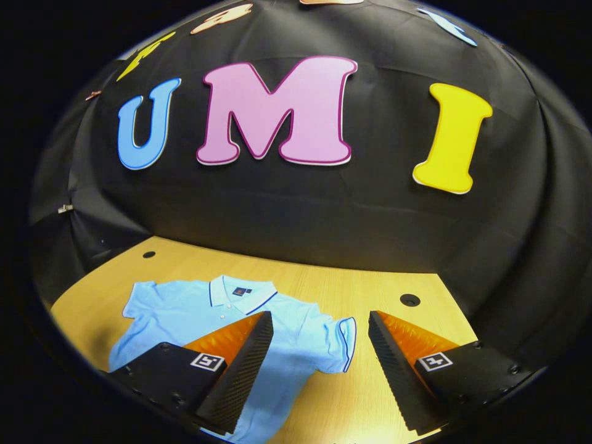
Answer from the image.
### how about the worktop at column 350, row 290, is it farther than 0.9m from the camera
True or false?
False.

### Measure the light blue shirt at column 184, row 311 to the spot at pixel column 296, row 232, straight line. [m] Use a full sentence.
As the crow flies, the light blue shirt at column 184, row 311 to the spot at pixel column 296, row 232 is 0.356m.

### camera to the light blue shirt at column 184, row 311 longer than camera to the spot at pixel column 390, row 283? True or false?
False.

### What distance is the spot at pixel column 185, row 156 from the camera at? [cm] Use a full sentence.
In this image, the depth of the spot at pixel column 185, row 156 is roughly 42.7cm.

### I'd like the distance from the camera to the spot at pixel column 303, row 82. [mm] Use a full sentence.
From the viewpoint of this photo, the spot at pixel column 303, row 82 is 309mm away.

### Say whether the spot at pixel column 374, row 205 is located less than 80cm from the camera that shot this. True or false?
True.

